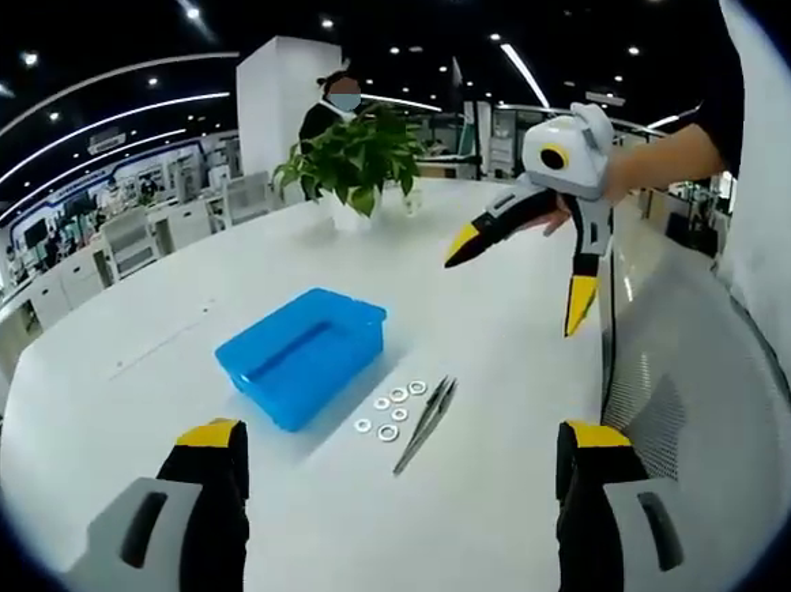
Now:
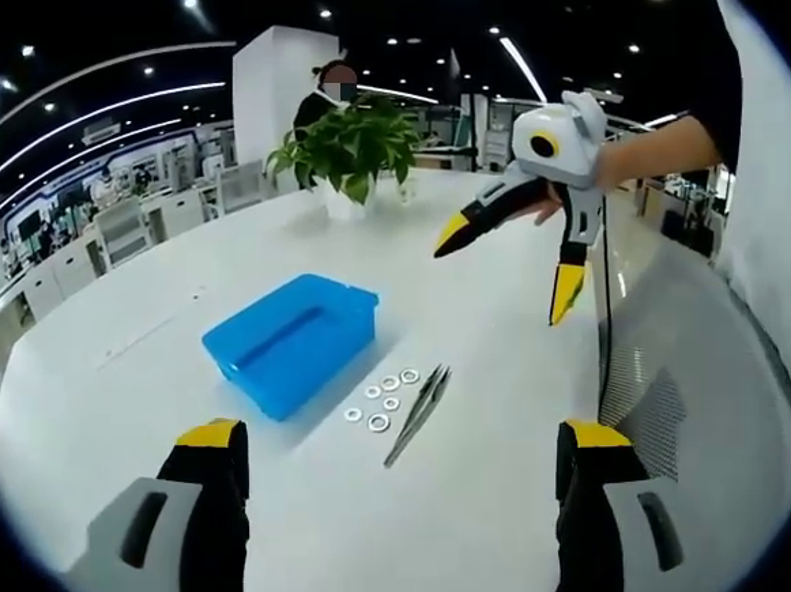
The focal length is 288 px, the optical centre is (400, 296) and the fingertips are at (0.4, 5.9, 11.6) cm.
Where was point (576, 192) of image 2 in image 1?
[586, 204]
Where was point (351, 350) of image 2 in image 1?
[360, 362]
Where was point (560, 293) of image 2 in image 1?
[574, 304]
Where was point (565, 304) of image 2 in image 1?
[579, 315]
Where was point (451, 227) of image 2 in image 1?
[461, 238]
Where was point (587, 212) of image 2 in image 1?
[597, 223]
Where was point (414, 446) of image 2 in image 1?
[422, 455]
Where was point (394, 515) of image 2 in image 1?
[402, 520]
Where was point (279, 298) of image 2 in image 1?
[290, 312]
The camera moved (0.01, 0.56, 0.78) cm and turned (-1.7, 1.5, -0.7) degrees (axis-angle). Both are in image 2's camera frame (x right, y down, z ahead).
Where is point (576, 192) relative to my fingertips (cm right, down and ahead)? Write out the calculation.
Same point in image 1: (586, 204)
Lens distortion: too large to triangulate
Estimated depth ≈ 20.7 cm
Right of the camera ≈ 15.4 cm
Down from the camera ≈ -9.2 cm
Offset = (right, down, depth) - fingertips = (15.4, -9.2, 20.7) - (0.4, 5.9, 11.6) = (15.0, -15.1, 9.1) cm
Is that point where the fingertips would close? no
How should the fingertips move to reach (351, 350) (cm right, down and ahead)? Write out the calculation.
Same point in image 1: (360, 362)
Lens distortion: small
With the camera's turn undone = (360, 362) rotated by (1.7, -1.5, 0.7) degrees = (352, 353)
Shift in y = 353 - 350 = 3 px, too small to triangulate
Estimated depth ≈ 29.6 cm
Right of the camera = (x - centre x) * depth / focal length = (351 - 400) * 29.6 / 288 = -5.0 cm
Down from the camera = (y - centre y) * depth / focal length = (350 - 296) * 29.6 / 288 = 5.6 cm
Offset = (right, down, depth) - fingertips = (-5.0, 5.6, 29.6) - (0.4, 5.9, 11.6) = (-5.4, -0.3, 18.0) cm
Is that point where the fingertips would close? no
